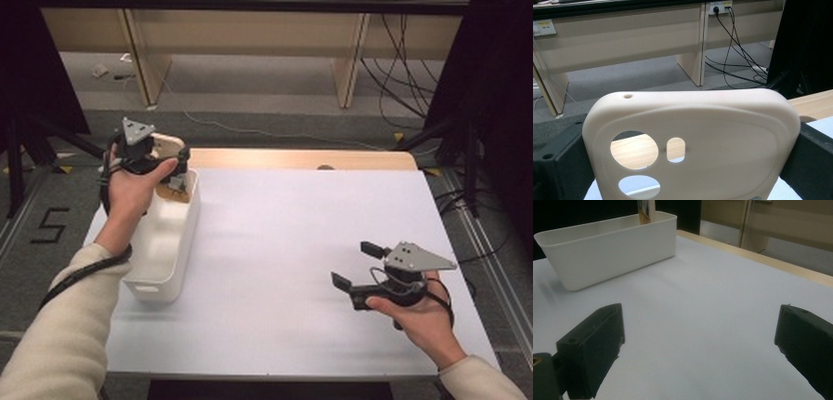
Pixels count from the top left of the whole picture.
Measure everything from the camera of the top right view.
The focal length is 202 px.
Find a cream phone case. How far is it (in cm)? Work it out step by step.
Location: (690, 154)
Opposite edges: (589, 155), (788, 155)
Span in the image = 788 - 589 = 199 px
Actual span ≈ 8.0 cm
Depth = focal length · actual span / span in the image = 202 · 8.0 / 199 = 8.1 cm
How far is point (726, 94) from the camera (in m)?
0.075
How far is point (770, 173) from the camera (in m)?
0.084
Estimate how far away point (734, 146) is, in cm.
7.8
